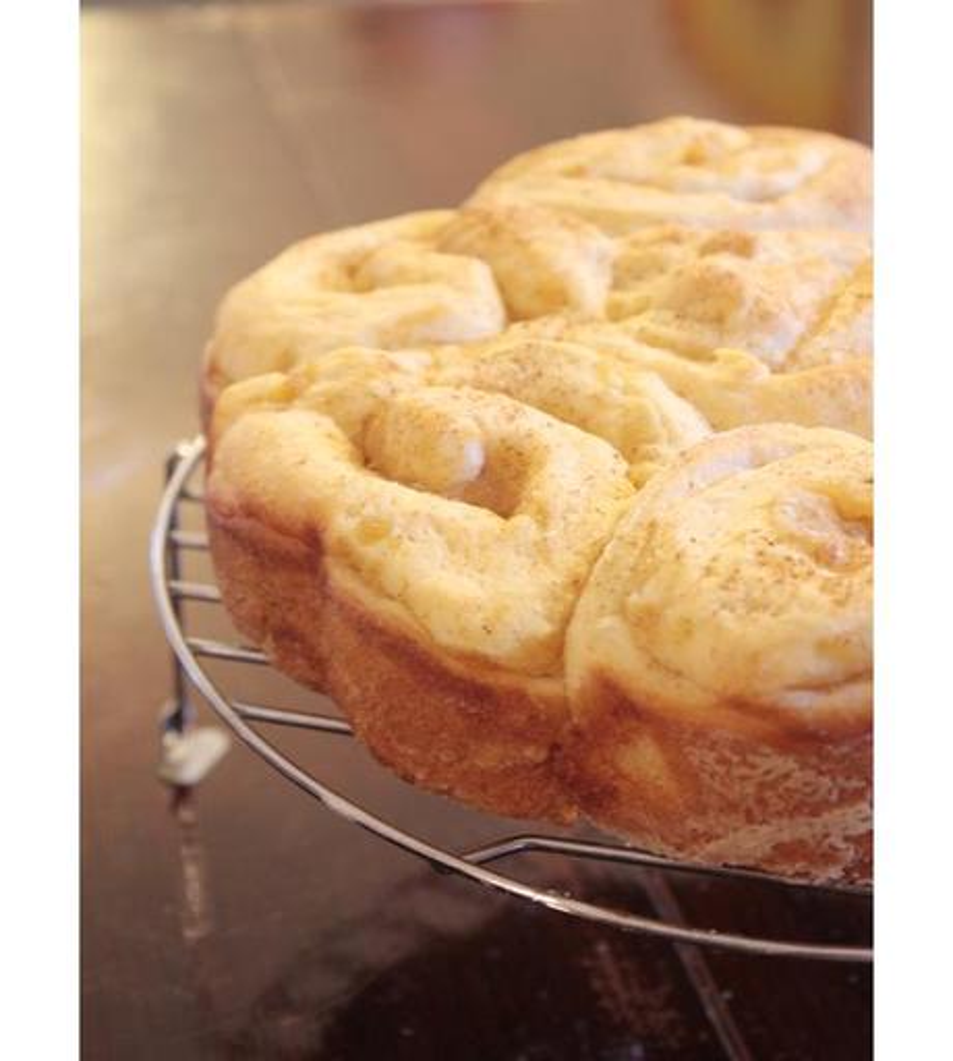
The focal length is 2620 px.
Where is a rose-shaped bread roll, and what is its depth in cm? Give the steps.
Position in the image: (734, 657)
Edge pixels: (709, 861), (763, 425)
Span in the image = √((763 − 709)² + (861 − 425)²) = 439 px
Real span ≈ 9.0 cm
Depth = focal length × real span / span in the image = 2620 × 9.0 / 439 = 53.7 cm
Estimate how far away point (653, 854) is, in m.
0.556
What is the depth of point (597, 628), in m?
0.547
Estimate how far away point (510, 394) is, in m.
0.626
